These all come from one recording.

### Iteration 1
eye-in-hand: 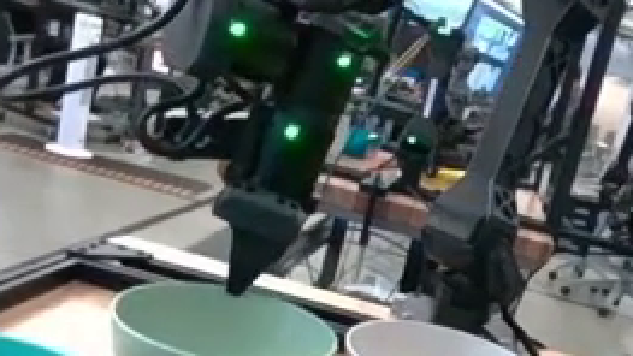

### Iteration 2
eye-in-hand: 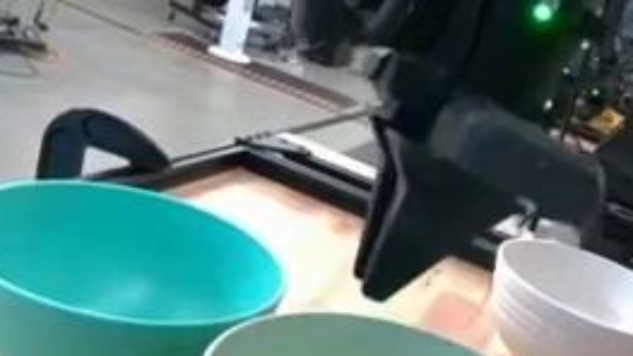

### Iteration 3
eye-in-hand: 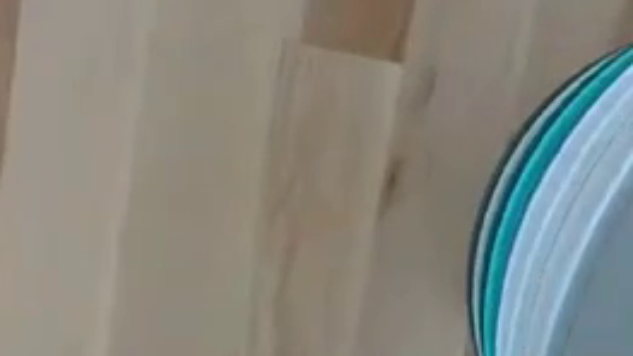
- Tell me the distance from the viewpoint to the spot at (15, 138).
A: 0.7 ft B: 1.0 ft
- B: 1.0 ft
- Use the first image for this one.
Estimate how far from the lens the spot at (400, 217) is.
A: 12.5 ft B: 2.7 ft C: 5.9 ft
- C: 5.9 ft
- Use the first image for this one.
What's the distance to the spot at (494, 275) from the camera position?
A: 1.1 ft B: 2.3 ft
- B: 2.3 ft
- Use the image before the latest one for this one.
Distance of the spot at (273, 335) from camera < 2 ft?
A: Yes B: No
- A: Yes
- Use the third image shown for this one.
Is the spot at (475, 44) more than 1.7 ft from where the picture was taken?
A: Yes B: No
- B: No
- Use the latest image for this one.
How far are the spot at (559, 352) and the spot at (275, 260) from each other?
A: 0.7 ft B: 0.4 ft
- A: 0.7 ft
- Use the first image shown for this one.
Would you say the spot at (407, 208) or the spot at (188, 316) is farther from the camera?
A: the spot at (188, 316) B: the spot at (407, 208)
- B: the spot at (407, 208)
